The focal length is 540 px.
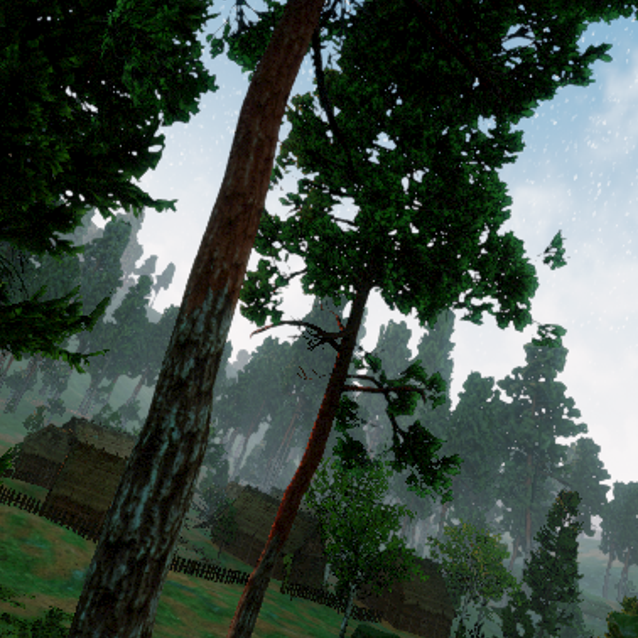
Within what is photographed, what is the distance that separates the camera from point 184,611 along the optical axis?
42.1 meters

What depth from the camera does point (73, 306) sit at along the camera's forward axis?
721 inches

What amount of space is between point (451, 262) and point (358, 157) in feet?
15.9

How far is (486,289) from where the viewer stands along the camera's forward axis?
20909mm

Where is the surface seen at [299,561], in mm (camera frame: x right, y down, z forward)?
(-3010, 28926, 71457)

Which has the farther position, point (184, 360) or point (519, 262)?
point (519, 262)

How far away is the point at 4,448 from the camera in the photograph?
72.3m

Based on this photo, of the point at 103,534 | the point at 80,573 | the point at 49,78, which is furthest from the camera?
the point at 80,573

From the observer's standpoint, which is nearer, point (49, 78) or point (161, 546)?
point (161, 546)

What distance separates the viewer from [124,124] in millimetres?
12185

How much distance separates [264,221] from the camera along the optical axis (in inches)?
701

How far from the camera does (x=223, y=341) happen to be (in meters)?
7.80

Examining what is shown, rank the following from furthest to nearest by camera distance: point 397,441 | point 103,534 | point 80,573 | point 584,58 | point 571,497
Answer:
point 571,497
point 80,573
point 397,441
point 584,58
point 103,534

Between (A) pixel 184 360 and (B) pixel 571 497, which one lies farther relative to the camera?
(B) pixel 571 497

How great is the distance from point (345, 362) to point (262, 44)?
425 inches

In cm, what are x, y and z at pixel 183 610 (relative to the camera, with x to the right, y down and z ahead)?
(-1035, 2104, 4231)

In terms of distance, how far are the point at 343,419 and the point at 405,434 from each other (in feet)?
10.5

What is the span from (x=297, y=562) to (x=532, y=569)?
3465 centimetres

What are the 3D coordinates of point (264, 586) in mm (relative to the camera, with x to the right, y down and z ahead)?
(-1822, 7942, 17680)

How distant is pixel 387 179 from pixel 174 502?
1140 centimetres

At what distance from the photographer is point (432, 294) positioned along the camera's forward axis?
614 inches

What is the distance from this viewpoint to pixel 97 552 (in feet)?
21.6

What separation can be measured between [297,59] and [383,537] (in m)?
43.1
